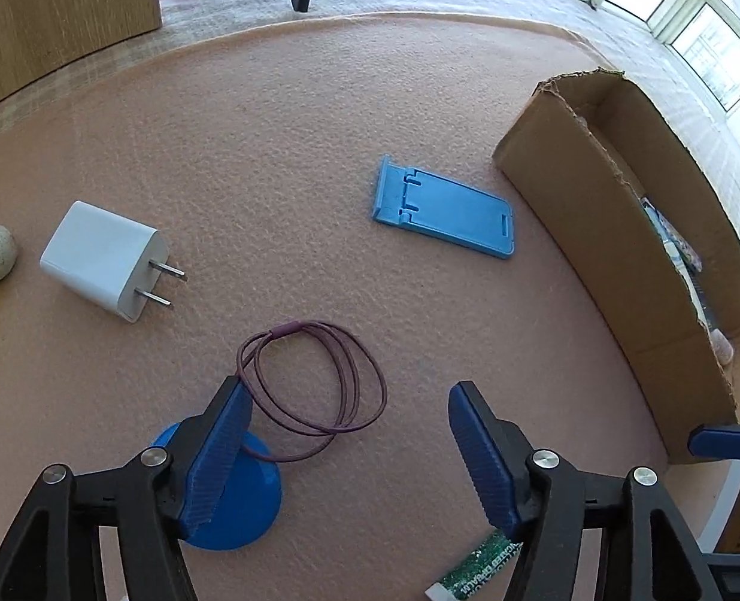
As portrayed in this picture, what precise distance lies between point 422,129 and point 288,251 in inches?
4.51

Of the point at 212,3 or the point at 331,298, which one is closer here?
the point at 331,298

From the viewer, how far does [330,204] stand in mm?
169

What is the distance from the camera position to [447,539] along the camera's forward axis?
13.1cm

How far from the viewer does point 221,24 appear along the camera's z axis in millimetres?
203

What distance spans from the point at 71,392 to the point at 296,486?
100 mm

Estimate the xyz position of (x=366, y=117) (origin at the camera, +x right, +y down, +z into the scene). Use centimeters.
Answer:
(-0.1, -10.5, 19.4)

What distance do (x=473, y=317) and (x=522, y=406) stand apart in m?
0.050

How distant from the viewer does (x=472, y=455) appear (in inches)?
3.78

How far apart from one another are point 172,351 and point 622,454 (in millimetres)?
239

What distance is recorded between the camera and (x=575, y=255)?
18.9 cm

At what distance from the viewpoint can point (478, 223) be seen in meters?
0.182

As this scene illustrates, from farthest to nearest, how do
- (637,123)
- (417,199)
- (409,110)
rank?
(637,123) → (409,110) → (417,199)

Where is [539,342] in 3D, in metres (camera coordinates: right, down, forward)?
(0.086, 0.022, 0.173)

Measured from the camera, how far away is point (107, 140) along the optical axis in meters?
0.150

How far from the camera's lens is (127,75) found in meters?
0.166

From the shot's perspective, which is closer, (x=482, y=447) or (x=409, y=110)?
(x=482, y=447)

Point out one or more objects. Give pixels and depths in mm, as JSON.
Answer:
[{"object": "white plug adapter", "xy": [103, 261], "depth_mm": 110}, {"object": "round blue disc", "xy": [253, 500], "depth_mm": 111}, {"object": "flat blue phone stand", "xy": [445, 216], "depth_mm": 178}, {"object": "pink felt mat", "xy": [289, 129], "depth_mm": 178}]
